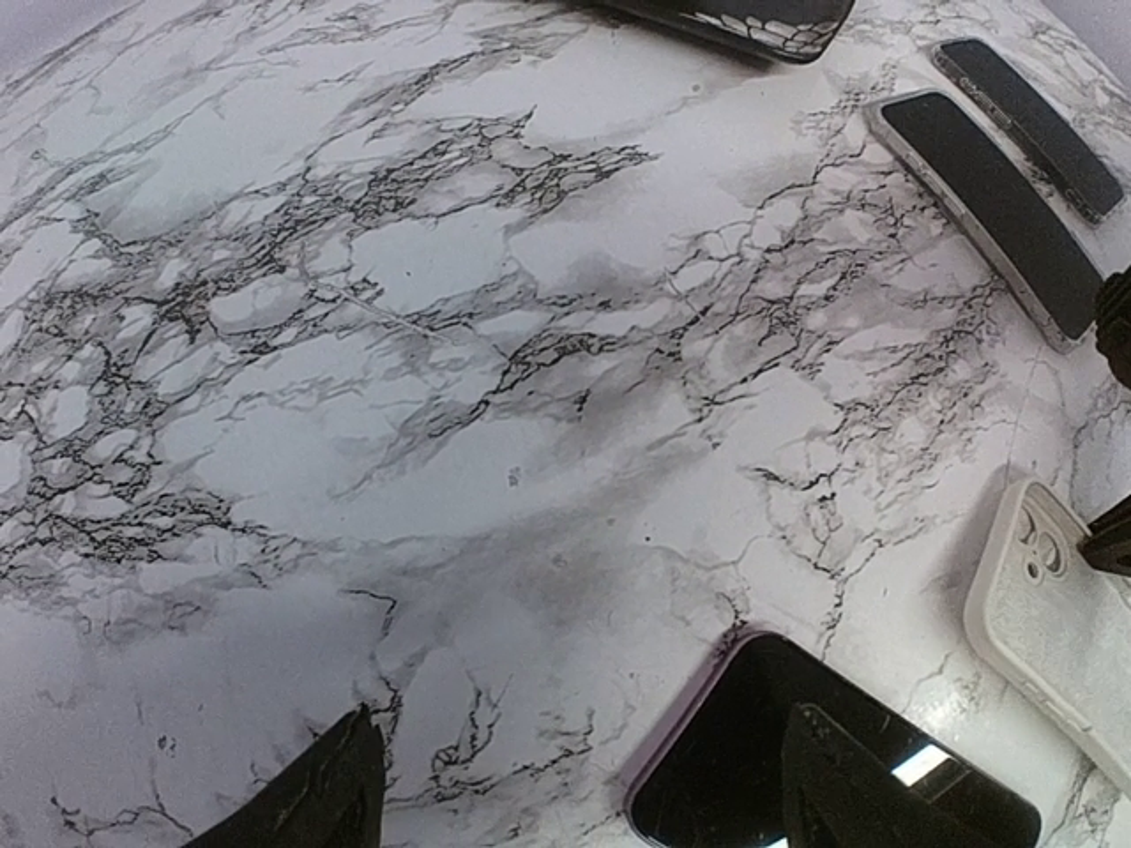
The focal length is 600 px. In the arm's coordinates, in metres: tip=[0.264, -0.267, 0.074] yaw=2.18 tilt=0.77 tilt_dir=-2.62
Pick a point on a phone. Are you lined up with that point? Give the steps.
Phone: pixel (709, 790)
Going straight down, the gripper lands at: (563, 705)
Offset right in the image ~ 0.039 m
Offset up in the image ~ -0.026 m
Image right, in the arm's axes = (cos(yaw), sin(yaw)) = (cos(2.18), sin(2.18)) = (-0.572, 0.820)
Image up, in the arm's axes = (-sin(yaw), cos(yaw)) = (-0.820, -0.572)
Move = offset right * image right + offset up * image up = 0.039 * (-0.572, 0.820) + (-0.026) * (-0.820, -0.572) = (-0.001, 0.047) m
Goal = tip + move = (0.264, -0.267) + (-0.001, 0.047) = (0.263, -0.220) m
Length of the move = sqrt((-0.001)**2 + 0.047**2) = 0.047 m
Lined up (within 0.02 m)? 0.047 >= 0.02, so no
